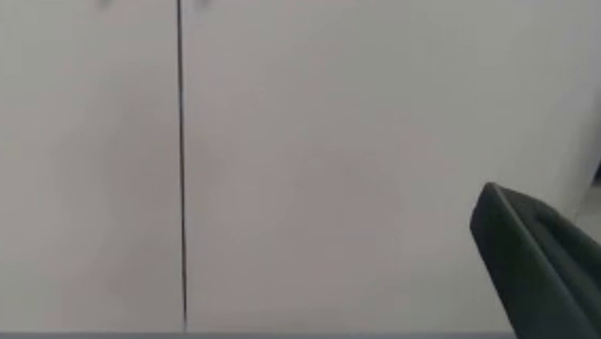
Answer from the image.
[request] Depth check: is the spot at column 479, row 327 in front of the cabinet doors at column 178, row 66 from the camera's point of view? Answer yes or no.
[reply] no
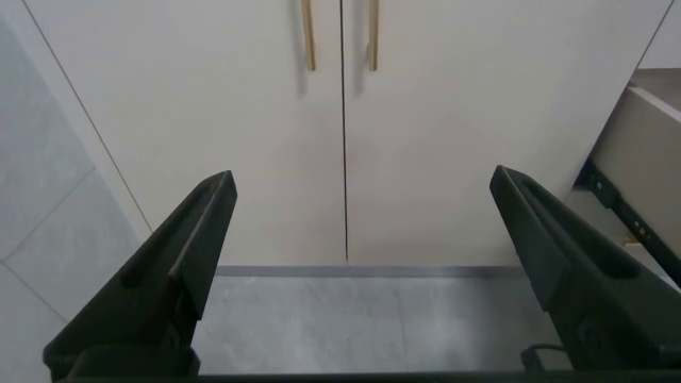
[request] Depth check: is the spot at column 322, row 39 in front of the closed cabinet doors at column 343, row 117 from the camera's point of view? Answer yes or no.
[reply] yes
